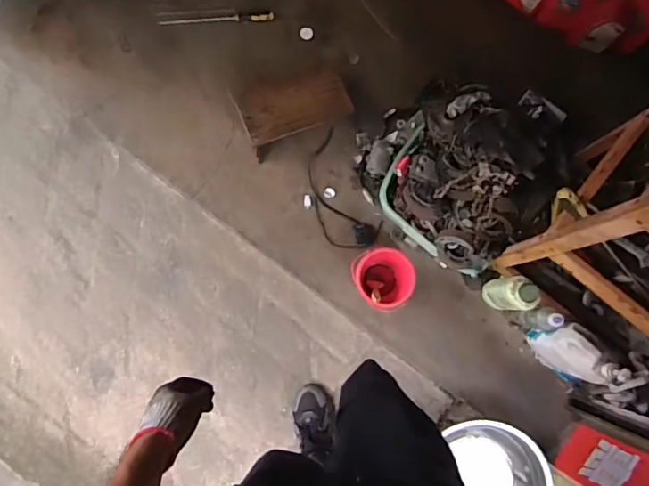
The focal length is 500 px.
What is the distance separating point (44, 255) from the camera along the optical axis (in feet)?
4.963

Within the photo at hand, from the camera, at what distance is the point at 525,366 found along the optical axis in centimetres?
145.8

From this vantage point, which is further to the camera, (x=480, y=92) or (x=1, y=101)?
(x=1, y=101)

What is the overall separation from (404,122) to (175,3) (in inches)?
31.90

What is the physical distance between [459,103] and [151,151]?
0.905m

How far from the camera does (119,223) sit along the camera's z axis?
4.953 feet

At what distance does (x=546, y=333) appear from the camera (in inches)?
52.33

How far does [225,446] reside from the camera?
58.81 inches

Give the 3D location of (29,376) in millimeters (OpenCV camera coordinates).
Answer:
(-928, 423, 1570)

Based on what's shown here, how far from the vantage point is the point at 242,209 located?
57.86 inches

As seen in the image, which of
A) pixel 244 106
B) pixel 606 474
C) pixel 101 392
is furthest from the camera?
pixel 101 392

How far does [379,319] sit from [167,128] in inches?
33.83

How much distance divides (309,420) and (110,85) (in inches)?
45.85

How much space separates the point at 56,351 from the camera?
1546 mm

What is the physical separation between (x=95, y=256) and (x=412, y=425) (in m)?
1.135

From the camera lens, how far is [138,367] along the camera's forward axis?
59.35 inches

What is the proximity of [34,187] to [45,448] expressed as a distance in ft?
2.728

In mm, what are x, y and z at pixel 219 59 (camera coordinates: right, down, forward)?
(-326, -573, 1551)

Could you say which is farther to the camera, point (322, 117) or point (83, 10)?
point (83, 10)

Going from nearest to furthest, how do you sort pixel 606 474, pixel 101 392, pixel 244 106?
pixel 606 474, pixel 244 106, pixel 101 392

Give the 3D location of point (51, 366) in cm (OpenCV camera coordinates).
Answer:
(-85.2, 38.5, 155.4)

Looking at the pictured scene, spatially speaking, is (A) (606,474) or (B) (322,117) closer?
(A) (606,474)

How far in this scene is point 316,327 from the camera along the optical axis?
57.14 inches
